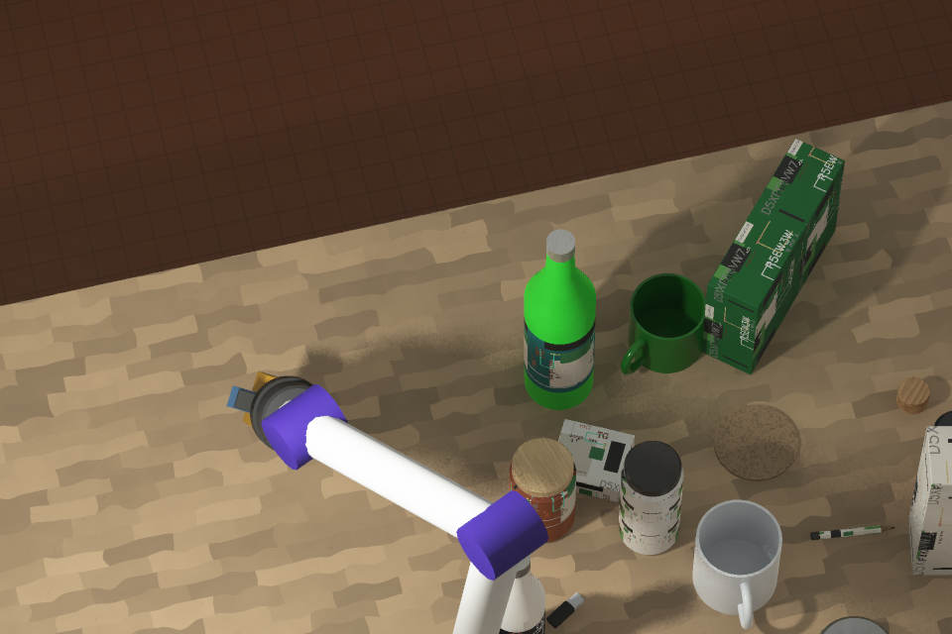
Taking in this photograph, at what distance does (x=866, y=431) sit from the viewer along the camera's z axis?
13.549 ft

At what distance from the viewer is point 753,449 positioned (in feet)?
13.505

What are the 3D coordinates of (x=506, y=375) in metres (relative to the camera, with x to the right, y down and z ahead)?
(0.033, 0.065, 4.168)

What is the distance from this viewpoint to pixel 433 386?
4163mm

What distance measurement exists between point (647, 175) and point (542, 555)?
0.489 meters

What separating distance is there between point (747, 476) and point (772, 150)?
1.374 ft

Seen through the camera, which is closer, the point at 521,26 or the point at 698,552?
the point at 698,552

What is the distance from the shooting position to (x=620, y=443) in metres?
4.095

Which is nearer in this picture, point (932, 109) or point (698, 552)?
point (698, 552)

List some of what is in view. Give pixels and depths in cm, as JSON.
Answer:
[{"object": "box", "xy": [772, 256], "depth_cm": 406.2}, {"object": "mug", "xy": [664, 325], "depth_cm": 419.2}]

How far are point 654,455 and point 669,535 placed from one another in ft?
0.404

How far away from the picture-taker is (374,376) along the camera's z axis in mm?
4170

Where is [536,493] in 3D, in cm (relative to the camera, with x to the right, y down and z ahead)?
(6.4, 18.5, 396.8)

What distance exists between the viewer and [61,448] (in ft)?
13.556

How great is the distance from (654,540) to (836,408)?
10.76 inches

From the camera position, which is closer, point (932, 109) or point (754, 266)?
point (754, 266)

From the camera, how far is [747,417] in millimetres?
4135

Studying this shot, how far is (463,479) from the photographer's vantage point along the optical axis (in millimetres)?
4107
